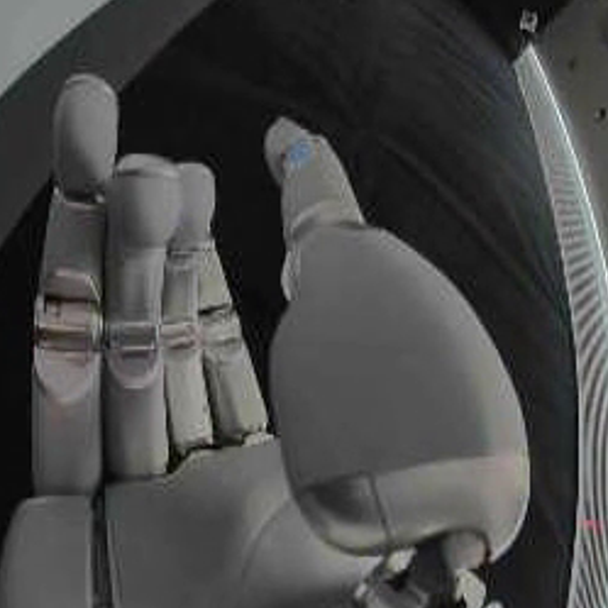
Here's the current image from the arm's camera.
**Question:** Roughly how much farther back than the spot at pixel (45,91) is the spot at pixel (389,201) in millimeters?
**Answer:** approximately 746mm

